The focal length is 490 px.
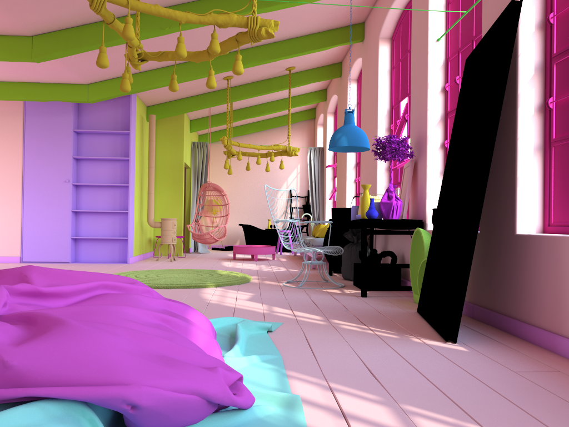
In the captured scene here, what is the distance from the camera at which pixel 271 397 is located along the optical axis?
204 cm

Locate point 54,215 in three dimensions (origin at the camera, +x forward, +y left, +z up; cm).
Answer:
(857, 400, 7)

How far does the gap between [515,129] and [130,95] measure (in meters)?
7.21

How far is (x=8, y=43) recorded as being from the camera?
19.1 ft

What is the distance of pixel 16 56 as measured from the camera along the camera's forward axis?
584 cm

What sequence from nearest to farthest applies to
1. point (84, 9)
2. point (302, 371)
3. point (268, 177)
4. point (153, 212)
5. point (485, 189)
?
point (302, 371) < point (485, 189) < point (84, 9) < point (153, 212) < point (268, 177)

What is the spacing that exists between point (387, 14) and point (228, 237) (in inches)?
341

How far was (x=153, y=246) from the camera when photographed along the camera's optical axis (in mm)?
10817

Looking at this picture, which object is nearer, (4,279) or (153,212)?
(4,279)

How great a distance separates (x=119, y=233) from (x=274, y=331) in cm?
621

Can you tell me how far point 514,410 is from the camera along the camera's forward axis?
6.60 feet

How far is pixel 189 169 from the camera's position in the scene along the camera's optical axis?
12276 mm

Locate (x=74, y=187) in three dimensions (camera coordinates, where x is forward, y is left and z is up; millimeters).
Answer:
(8769, 3733, 571)

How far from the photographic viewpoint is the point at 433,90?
5232mm

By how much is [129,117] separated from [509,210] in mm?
7207

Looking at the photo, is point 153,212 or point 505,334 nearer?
point 505,334

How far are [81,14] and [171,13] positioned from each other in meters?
2.32

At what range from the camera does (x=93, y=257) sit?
8864 millimetres

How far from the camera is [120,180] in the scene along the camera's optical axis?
8906 millimetres

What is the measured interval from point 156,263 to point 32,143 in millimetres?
2989

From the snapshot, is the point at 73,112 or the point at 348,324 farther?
the point at 73,112

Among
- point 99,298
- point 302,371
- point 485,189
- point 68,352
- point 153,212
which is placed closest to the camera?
point 68,352

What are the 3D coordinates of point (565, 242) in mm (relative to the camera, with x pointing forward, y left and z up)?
(2893, -1652, -135)
